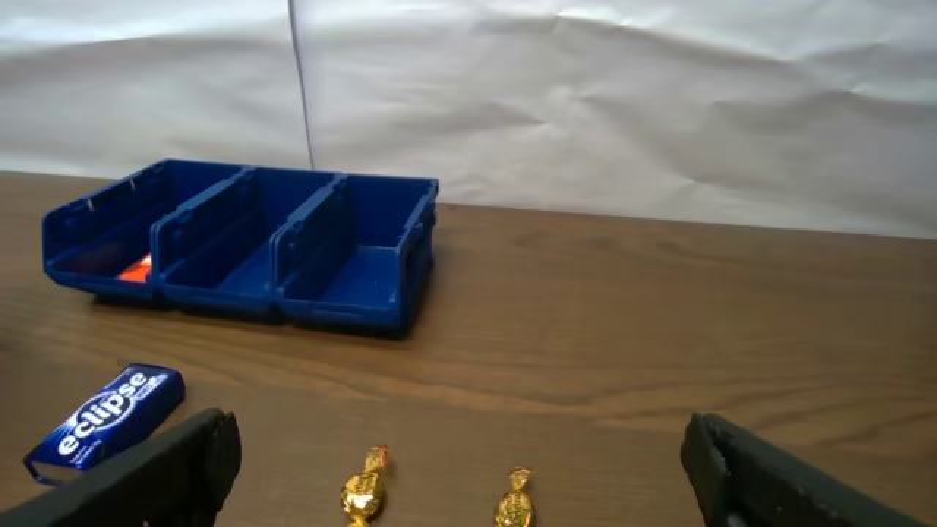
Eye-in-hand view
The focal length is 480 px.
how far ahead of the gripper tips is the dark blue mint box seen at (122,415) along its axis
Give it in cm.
Approximately 12.8 cm.
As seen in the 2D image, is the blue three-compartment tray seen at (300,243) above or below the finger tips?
Above.
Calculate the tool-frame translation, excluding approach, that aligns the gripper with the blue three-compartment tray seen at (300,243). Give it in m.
0.140 m left and 0.093 m down.
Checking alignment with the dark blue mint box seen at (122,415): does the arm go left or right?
Left.
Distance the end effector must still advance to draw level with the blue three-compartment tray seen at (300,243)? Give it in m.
Approximately 0.276 m.
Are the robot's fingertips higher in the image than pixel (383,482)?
Yes.
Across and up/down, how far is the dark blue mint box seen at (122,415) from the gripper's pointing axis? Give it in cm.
20.5 cm left and 13.5 cm down.
